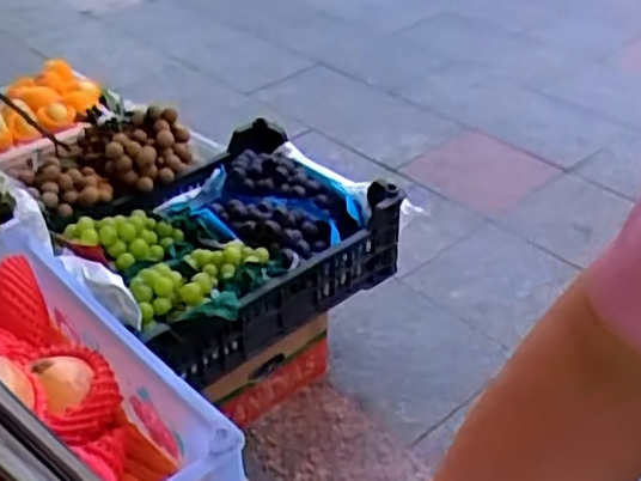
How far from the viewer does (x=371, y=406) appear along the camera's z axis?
130.9cm

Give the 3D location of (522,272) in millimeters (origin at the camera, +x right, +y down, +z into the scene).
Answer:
(427, 67, 1671)

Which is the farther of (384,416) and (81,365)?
(384,416)

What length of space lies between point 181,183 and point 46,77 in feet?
1.800

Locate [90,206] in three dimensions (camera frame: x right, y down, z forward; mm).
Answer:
(-366, -54, 1240)

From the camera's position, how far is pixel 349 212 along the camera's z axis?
127.3 centimetres

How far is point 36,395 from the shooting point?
0.651 metres

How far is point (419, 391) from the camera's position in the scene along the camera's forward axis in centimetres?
135.6

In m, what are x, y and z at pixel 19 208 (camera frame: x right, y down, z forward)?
(-0.348, -0.037, 0.901)

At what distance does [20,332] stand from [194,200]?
0.556m

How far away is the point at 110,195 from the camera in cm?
126.5

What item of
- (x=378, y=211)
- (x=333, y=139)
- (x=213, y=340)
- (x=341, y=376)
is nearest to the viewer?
(x=213, y=340)

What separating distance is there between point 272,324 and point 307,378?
246mm

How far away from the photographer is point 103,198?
125.2cm

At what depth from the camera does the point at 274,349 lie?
1.194m

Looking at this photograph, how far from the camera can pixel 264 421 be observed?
50.64 inches

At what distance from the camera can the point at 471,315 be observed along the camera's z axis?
1.543 meters

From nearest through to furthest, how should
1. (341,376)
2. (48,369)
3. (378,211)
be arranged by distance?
1. (48,369)
2. (378,211)
3. (341,376)

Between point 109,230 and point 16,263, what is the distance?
1.094ft

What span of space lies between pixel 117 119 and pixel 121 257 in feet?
1.009

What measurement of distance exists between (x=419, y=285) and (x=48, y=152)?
746mm

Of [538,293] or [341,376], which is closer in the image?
[341,376]

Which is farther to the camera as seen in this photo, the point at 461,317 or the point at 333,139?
the point at 333,139
